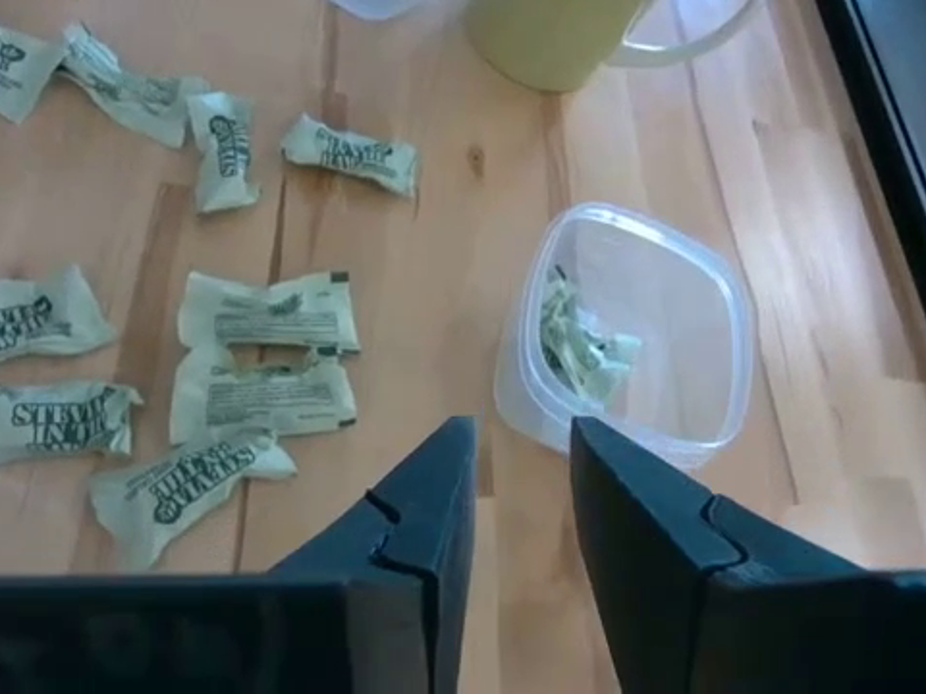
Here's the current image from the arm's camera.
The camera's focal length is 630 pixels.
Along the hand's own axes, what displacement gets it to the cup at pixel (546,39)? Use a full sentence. Measured from the fingertips in the gripper frame, the cup at pixel (546,39) lies 2.3 cm right, 8.6 cm up and 23.6 cm forward.
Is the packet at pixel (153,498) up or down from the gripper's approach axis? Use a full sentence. In the tool frame, the vertical direction toward the packet at pixel (153,498) is down.
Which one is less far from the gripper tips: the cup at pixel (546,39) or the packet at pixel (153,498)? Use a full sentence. Measured against the cup at pixel (546,39) and the packet at pixel (153,498), the gripper tips sit closer to the packet.
